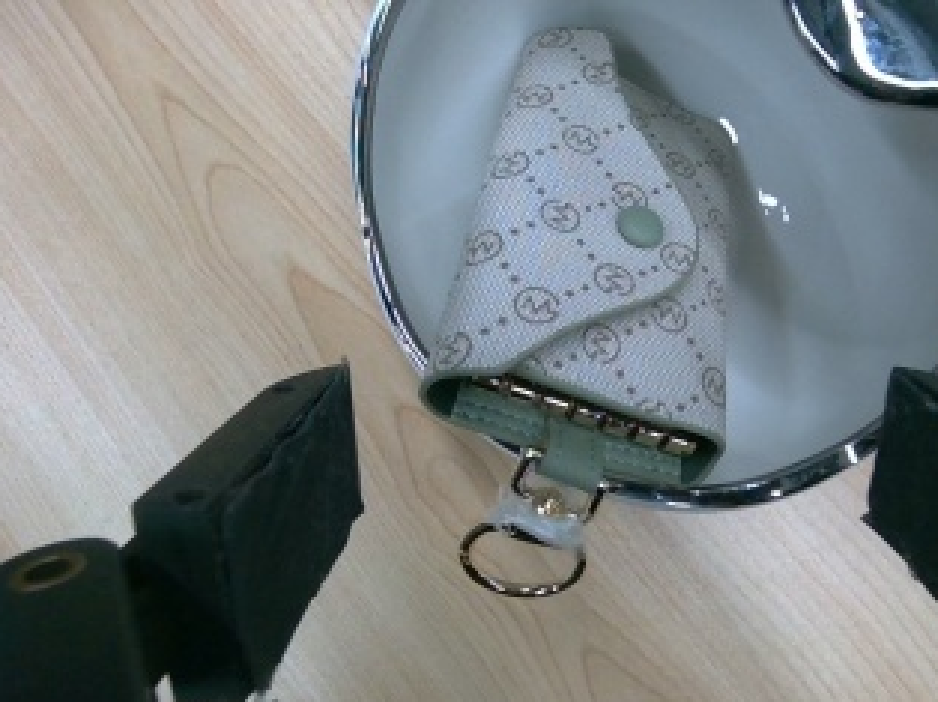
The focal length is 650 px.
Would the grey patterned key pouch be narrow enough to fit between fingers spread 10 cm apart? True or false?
True.
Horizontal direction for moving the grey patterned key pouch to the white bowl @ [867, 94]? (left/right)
Right.
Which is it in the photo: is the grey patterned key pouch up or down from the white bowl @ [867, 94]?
Down.
